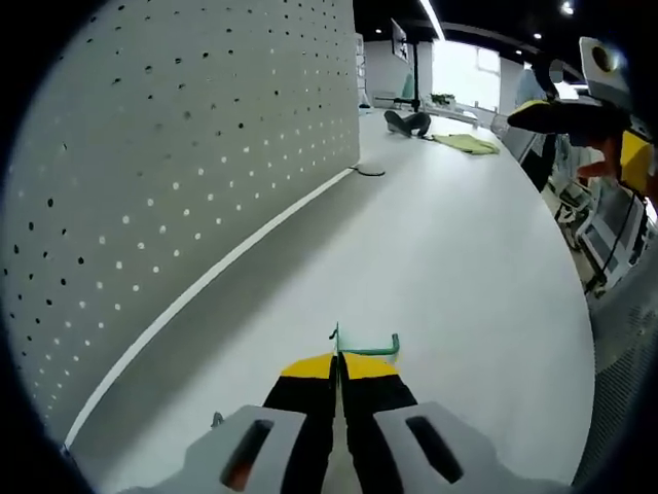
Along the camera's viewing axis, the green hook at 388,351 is 5.3 in out.
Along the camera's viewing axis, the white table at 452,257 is 7.9 in out.
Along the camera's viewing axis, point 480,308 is 6.0 in out.
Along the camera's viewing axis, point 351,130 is 12.9 in out.
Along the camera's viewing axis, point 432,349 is 5.2 in out.
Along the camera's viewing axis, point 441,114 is 88.9 in out.
